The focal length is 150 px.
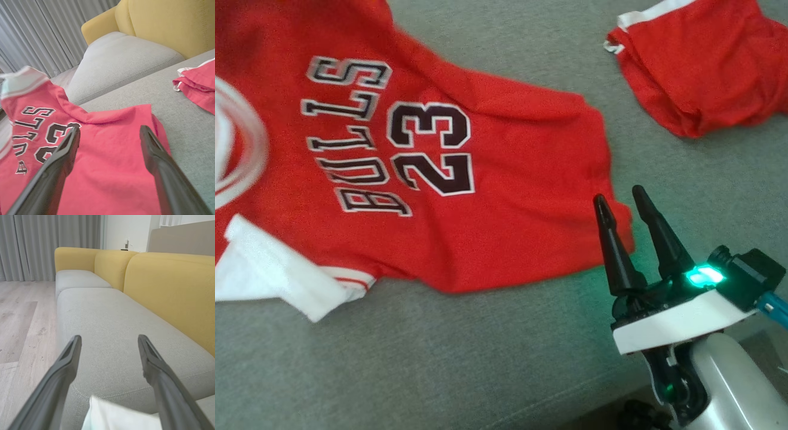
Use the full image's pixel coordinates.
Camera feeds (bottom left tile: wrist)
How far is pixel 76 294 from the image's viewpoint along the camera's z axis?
3.700 ft

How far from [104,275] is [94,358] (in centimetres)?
161.9

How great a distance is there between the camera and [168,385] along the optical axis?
0.065 m

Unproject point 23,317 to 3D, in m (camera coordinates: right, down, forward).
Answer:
(-0.863, -0.047, 1.501)

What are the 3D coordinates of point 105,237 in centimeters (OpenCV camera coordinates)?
(-4.7, -162.1, 281.7)

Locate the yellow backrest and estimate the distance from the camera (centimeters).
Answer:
[202,305], 62.8 centimeters

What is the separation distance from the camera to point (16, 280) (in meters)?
2.959

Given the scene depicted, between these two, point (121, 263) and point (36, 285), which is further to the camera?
point (36, 285)

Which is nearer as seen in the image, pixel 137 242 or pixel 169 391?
pixel 169 391

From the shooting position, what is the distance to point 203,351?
1.912ft

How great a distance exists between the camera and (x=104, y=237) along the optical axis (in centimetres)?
285.2

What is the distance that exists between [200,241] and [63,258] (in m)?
1.944

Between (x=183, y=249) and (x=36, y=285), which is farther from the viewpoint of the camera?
(x=36, y=285)

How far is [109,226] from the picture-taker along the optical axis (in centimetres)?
249.2

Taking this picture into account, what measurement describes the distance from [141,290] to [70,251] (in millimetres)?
1689

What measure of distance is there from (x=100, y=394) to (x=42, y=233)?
3275mm

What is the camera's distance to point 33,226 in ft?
8.851

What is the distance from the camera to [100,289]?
51.11 inches
